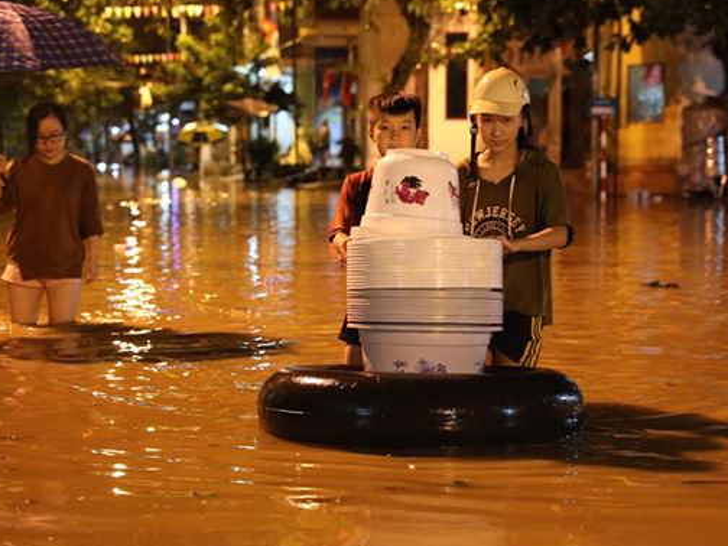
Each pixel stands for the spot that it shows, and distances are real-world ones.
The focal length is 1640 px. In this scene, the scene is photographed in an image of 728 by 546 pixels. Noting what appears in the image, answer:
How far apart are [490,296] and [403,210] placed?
0.51 meters

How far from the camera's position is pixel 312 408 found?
7043mm

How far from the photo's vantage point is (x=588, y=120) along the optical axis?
43.3m

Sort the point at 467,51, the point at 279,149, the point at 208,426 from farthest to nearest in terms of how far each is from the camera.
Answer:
the point at 279,149 → the point at 467,51 → the point at 208,426

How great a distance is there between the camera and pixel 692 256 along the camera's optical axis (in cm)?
1888

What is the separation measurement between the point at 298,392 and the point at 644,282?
8857 millimetres

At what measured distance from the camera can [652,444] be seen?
7274mm

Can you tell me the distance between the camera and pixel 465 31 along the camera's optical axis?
4621cm

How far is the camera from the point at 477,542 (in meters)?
5.43

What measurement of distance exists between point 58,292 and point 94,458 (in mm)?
4159

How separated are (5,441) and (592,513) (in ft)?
9.08

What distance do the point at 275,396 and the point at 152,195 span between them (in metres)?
35.2

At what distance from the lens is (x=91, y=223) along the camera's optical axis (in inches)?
427

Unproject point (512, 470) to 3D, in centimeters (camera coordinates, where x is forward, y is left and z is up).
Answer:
(664, -60, -80)

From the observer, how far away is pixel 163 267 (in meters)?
17.3

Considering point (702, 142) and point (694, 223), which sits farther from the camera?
point (702, 142)

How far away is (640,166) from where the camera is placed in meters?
40.6

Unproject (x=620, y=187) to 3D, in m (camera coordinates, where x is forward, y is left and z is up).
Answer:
(41.00, -6.41, 2.15)

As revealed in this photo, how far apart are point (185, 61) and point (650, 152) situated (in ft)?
84.4

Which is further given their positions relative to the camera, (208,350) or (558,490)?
(208,350)

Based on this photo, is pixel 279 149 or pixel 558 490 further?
pixel 279 149

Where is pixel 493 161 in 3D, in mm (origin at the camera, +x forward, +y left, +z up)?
(7310, -576, 499)

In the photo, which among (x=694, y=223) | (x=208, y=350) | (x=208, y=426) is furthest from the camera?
(x=694, y=223)
